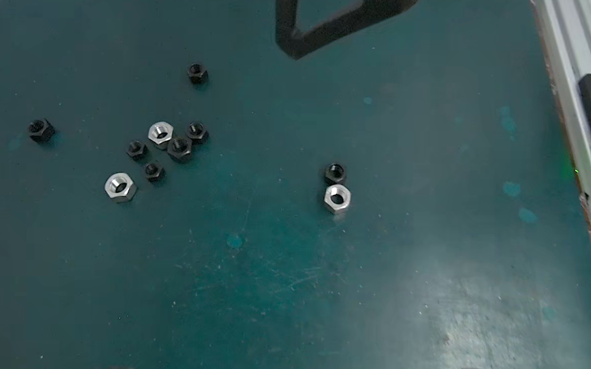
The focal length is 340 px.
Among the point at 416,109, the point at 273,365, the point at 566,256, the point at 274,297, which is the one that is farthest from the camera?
the point at 416,109

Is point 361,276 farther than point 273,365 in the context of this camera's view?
Yes

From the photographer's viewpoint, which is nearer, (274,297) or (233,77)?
(274,297)

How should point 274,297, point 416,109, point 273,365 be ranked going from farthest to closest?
point 416,109 → point 274,297 → point 273,365

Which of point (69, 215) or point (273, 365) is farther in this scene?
point (69, 215)

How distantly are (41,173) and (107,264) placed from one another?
11.7cm

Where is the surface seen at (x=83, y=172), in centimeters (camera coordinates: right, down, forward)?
(-20.8, -1.1, 33.3)

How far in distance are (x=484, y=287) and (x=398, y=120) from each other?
0.18 metres

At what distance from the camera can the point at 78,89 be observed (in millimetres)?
375

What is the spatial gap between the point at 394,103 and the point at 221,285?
0.26m

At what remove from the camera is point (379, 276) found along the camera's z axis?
0.974 feet

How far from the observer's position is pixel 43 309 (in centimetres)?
27.9

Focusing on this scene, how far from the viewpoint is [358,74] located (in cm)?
39.5

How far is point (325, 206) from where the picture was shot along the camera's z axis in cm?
32.3

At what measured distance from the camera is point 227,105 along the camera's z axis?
0.37 metres

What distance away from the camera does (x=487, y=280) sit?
29.8 cm

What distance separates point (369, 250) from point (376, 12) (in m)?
0.21

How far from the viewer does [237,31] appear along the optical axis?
16.50 inches

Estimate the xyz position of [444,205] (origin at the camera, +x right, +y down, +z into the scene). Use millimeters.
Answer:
(144, 19, 328)

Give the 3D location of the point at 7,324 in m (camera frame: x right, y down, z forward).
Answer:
(-0.235, 0.108, 0.273)

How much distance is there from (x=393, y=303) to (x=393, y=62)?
260 millimetres

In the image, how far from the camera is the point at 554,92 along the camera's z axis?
0.39 m

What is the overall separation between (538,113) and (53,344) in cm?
51.4
